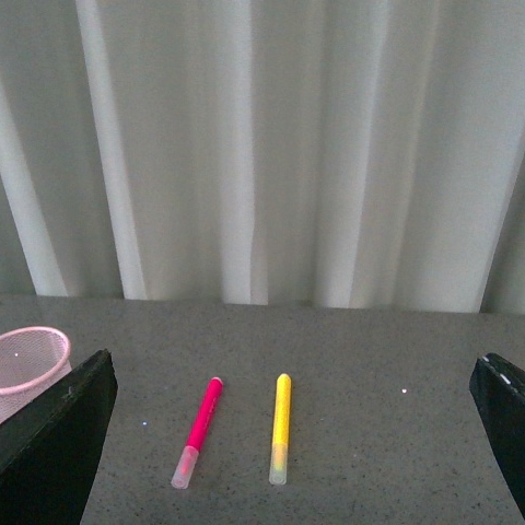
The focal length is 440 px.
axial distance tip to the pink pen: 205 mm
the pink pen left/right from fingers: Left 61 mm
the pink pen up/down from approach axis (gripper frame): Down 286 mm
